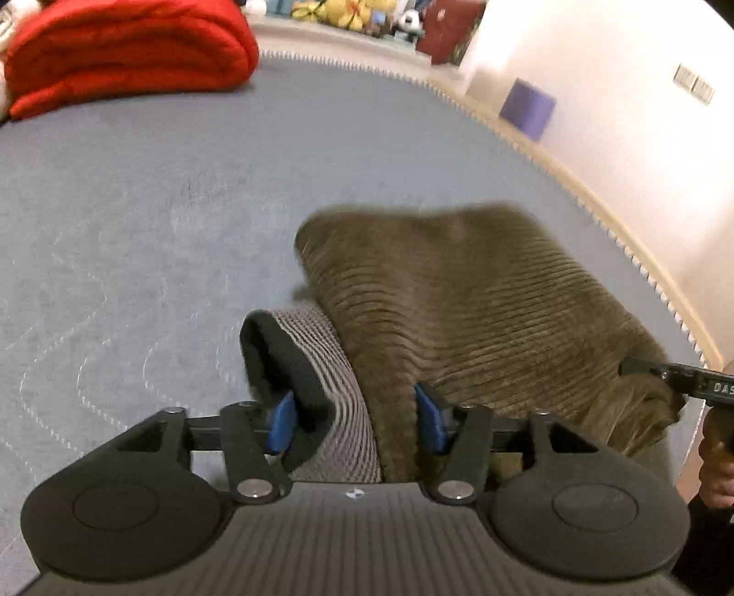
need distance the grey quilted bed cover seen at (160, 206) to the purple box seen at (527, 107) Estimated: 1380 mm.
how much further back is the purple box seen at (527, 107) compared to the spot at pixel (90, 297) The gap is 886 mm.
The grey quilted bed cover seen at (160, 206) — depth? Somewhere near 300 mm.
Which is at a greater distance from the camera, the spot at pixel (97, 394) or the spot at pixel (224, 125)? It would be the spot at pixel (224, 125).
